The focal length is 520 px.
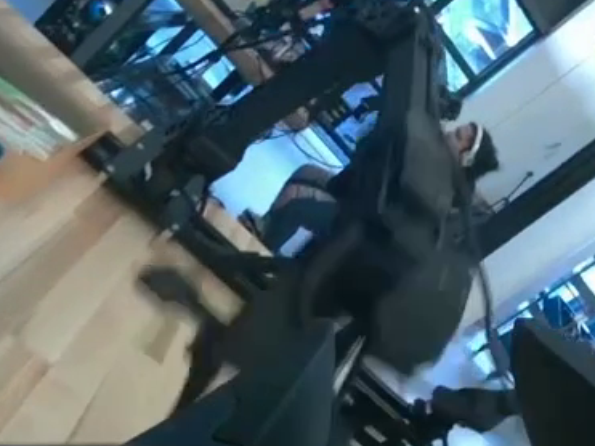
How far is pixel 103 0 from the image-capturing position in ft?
7.82

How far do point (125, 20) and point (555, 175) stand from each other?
5.468 ft

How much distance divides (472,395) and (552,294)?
421.6cm

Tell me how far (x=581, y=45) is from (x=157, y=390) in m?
4.66

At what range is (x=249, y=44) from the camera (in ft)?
6.23

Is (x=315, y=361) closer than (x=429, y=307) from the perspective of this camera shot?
Yes

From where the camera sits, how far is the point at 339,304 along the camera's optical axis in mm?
338

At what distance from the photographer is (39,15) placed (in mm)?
2646

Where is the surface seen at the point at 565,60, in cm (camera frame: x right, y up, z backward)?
(225.8, 138.7, -414.4)

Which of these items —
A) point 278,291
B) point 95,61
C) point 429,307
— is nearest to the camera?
point 429,307

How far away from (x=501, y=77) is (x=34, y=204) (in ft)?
14.32

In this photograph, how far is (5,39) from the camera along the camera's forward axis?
0.69 metres

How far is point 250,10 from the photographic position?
6.664 ft

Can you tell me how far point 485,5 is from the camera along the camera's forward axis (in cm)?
420.9

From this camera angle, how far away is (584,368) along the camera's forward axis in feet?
0.24

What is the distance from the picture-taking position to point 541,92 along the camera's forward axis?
4.23m

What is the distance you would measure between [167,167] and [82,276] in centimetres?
21.2

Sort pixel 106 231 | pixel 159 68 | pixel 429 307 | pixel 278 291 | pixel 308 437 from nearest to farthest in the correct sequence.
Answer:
pixel 308 437 → pixel 429 307 → pixel 278 291 → pixel 106 231 → pixel 159 68

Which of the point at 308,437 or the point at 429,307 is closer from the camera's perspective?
the point at 308,437

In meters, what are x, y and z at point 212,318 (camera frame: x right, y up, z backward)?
(-0.056, -0.065, -0.366)

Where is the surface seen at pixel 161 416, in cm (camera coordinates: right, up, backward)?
(-13.3, -19.2, -53.4)

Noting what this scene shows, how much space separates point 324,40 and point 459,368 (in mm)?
3925

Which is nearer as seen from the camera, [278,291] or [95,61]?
[278,291]
